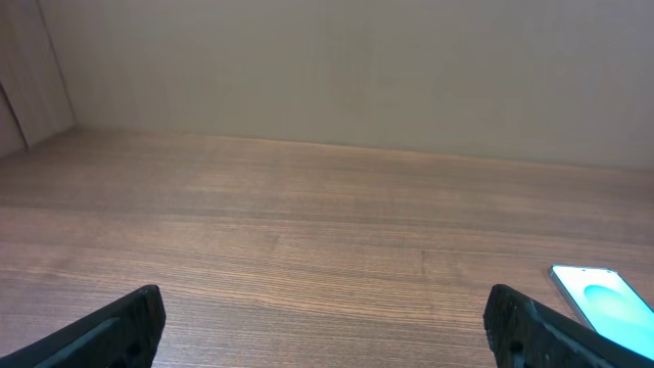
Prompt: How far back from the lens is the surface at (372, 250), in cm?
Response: 37.7 centimeters.

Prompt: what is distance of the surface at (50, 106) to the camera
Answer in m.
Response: 0.613 meters.

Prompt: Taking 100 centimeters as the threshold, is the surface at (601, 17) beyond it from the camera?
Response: No.

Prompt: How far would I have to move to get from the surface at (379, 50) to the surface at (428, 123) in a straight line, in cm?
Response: 15.8 centimeters.

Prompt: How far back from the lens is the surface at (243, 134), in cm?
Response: 64.6 centimeters.

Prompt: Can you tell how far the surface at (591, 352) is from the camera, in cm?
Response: 6.0 centimeters.

